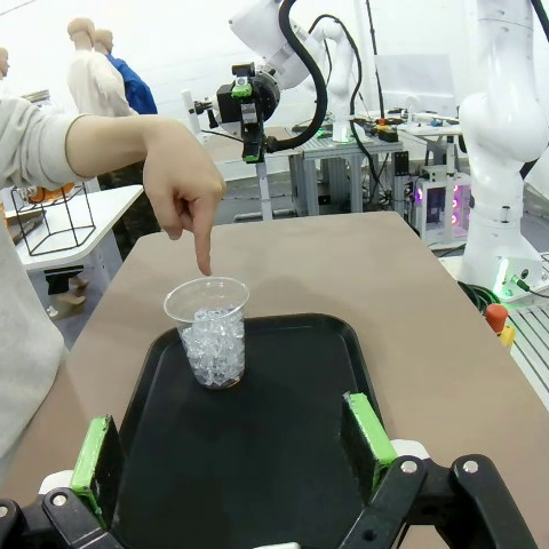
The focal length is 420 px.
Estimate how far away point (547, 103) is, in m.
2.00
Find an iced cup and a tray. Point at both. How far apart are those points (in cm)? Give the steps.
Iced cup: at (206, 328), depth ~ 42.5 cm
Tray: at (237, 468), depth ~ 36.6 cm
Offset in the image plane ~ 13.2 cm
Depth offset = 42.5 - 36.6 = 5.9 cm
Distance = sqrt(offset in the image plane**2 + depth offset**2) = sqrt(13.2**2 + 5.9**2) = 14.5 cm
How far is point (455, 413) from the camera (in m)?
0.37
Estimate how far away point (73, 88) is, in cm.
187.9
